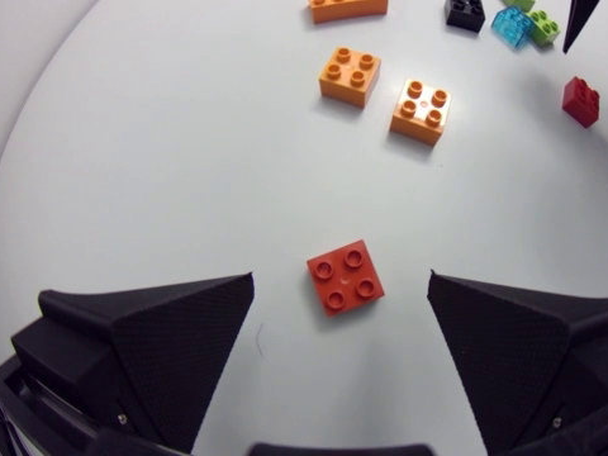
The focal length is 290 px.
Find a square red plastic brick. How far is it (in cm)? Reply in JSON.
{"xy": [346, 275], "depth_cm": 14.2}
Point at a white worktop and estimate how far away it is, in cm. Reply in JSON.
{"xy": [137, 165], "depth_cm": 18.2}
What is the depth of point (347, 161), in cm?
17.4
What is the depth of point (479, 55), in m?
0.19
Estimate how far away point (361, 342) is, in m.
0.15
